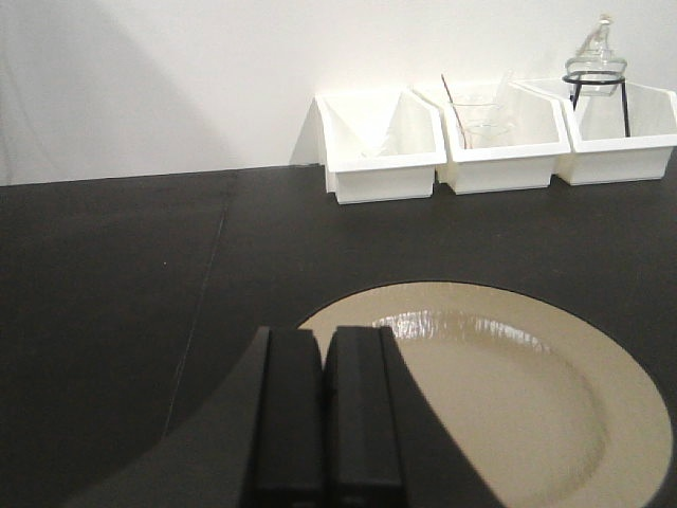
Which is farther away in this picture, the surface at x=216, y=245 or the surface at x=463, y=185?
The surface at x=463, y=185

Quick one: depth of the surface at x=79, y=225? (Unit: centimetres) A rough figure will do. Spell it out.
Sixty-nine centimetres

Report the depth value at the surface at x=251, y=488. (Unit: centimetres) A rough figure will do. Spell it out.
Seven centimetres

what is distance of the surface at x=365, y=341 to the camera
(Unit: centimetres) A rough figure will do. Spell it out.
Eleven centimetres

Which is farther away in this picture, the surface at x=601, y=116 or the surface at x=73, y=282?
The surface at x=601, y=116

